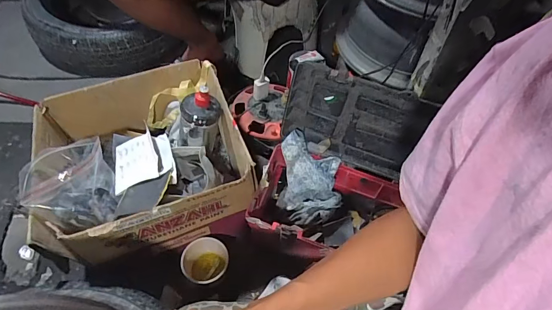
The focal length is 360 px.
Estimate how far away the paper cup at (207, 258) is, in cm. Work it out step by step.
Opposite edges: (180, 260), (229, 260)
Actual size ~ 10.4 cm
Size in the image = 229 - 180 = 49 px
Depth = focal length * actual size / size in the image = 360 * 10.4 / 49 = 76.4 cm
